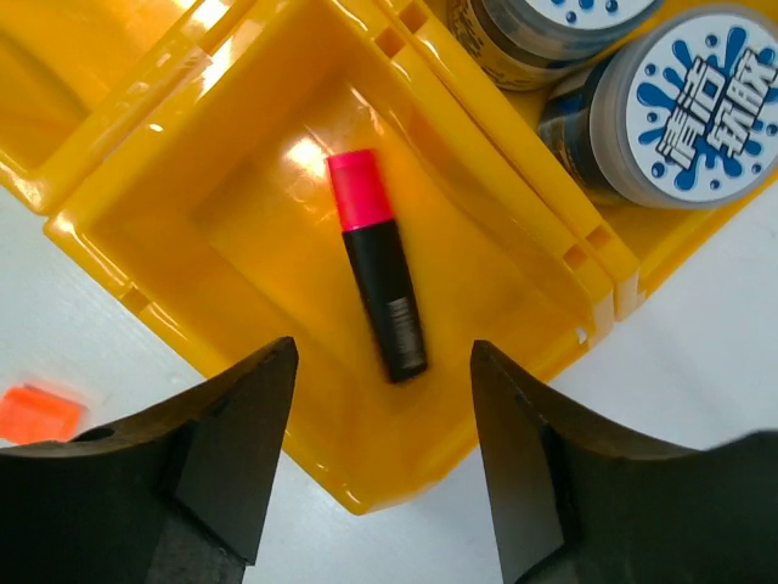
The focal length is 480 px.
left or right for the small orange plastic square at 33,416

left

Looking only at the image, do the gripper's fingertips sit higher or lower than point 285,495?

higher

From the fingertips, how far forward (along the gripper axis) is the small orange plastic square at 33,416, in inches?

0.7in

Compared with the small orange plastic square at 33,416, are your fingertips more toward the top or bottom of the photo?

top

